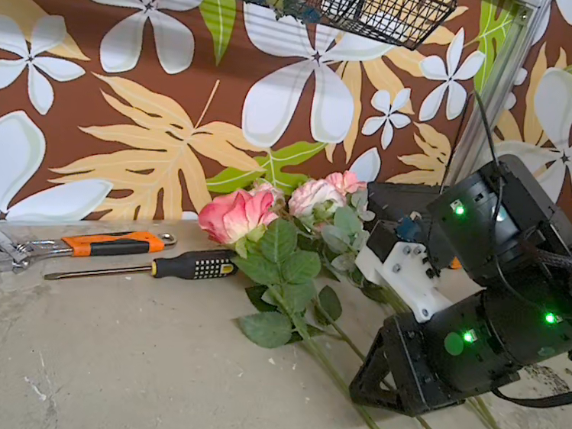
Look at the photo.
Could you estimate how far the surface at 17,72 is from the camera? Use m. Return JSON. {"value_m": 0.511}
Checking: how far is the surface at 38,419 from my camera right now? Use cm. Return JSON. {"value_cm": 36.6}
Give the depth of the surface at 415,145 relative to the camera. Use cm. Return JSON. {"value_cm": 85.9}
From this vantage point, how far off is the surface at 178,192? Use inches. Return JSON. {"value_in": 26.4}
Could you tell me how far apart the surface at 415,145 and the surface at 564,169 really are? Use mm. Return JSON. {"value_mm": 235}
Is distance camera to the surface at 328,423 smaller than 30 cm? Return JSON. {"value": false}
